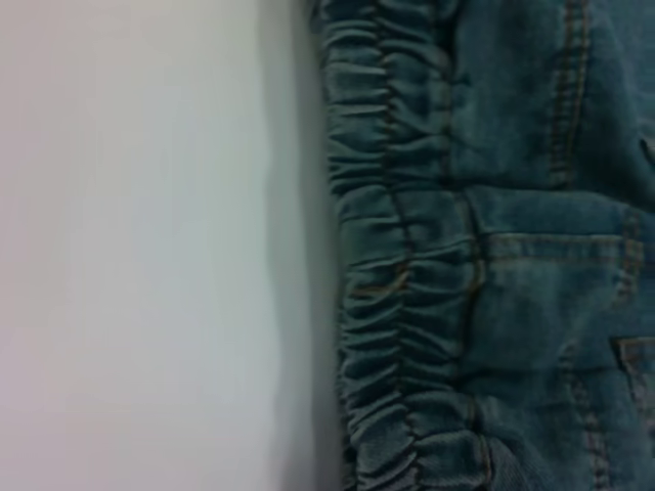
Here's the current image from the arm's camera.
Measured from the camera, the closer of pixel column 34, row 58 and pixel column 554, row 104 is pixel column 34, row 58.
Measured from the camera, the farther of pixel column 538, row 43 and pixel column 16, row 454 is pixel column 538, row 43.
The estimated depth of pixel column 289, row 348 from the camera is 7.3 in.
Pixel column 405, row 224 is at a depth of 8.0 in.
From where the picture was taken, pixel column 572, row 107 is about 9.1 in away.
